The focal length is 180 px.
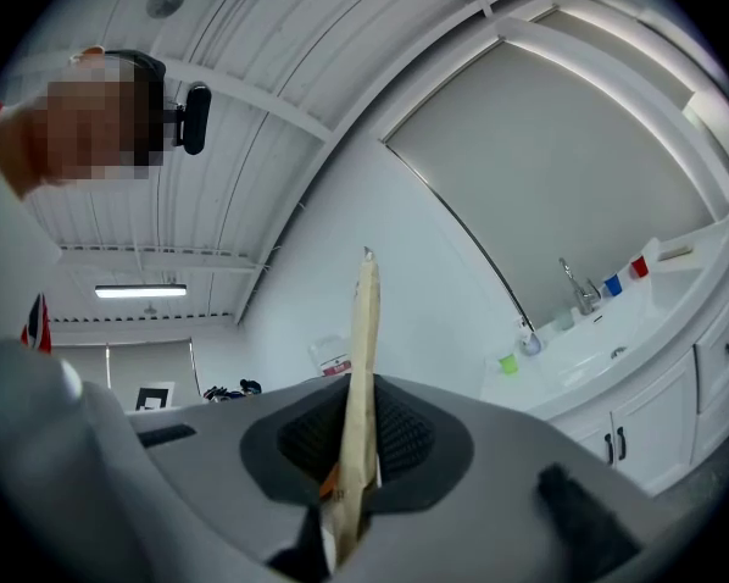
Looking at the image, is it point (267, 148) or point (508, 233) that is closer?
point (508, 233)

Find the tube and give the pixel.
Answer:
(362, 365)

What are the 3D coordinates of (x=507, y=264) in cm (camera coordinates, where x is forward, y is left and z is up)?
(85.2, -77.9, 14.3)

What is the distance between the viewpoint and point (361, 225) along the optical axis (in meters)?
1.306

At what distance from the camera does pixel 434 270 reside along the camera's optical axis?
3.185 feet

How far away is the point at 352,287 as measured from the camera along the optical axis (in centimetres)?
136.7

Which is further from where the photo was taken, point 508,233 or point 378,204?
point 378,204

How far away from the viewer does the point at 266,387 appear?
266.3 centimetres

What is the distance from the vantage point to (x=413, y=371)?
3.432ft

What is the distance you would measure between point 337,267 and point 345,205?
0.519 meters

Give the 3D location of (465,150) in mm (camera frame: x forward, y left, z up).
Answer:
(938, -667, 916)

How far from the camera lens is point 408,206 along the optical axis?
3.462ft

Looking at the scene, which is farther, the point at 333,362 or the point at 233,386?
the point at 233,386

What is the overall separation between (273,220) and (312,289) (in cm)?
98.7

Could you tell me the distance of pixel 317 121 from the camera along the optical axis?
112.2cm

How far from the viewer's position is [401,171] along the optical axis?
1071 mm

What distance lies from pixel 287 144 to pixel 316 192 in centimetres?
53.3

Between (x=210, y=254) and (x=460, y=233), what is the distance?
8.708ft
